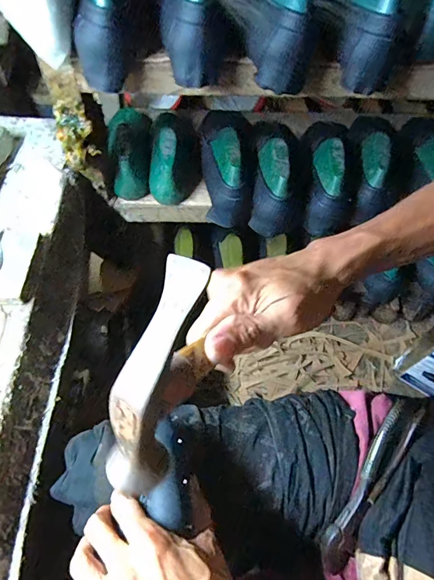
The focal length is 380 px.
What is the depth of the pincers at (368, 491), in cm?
40.7
